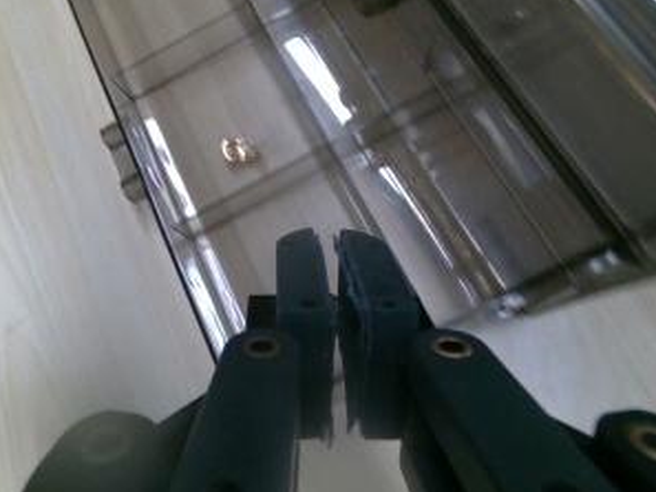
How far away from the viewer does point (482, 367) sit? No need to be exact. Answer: Looks like 0.07 m.
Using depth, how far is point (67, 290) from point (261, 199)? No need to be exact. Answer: Around 0.09 m.
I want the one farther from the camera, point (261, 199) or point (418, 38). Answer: The more distant is point (261, 199).
